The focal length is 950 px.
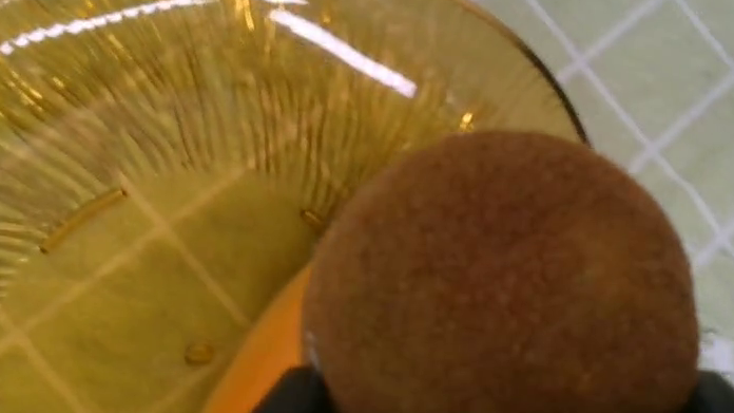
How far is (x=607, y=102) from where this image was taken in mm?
316

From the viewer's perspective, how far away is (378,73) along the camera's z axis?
29.2cm

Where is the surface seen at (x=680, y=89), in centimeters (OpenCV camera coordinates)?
(10.9, -4.1, 32.3)

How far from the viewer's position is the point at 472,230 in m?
0.104

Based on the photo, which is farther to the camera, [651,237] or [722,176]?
[722,176]

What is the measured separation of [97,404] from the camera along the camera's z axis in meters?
0.270

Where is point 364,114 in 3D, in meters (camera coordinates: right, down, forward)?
(-0.001, -0.028, 0.295)

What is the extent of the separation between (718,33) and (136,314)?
217 millimetres

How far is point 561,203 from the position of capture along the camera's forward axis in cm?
10.5

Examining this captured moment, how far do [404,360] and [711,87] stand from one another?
0.260 meters

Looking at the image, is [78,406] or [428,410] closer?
[428,410]

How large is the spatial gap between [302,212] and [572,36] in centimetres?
11.1

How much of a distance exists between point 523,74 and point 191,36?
98 millimetres

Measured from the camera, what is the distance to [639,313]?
0.331 ft

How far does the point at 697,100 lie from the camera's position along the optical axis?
323 millimetres

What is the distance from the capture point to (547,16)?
318mm

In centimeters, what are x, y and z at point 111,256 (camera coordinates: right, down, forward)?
(-7.1, 1.4, 27.7)

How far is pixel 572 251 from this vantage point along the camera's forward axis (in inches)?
4.02

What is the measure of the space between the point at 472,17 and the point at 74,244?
0.128 meters

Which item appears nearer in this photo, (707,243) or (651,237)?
(651,237)
